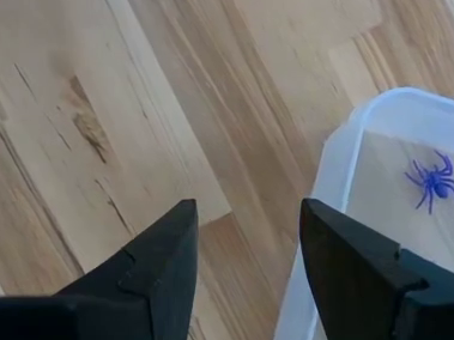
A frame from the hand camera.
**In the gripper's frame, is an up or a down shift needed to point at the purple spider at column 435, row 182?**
Move the gripper down.

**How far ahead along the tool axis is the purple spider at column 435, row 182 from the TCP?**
Something like 0.103 m.

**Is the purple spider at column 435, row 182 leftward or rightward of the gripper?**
Right, I think.

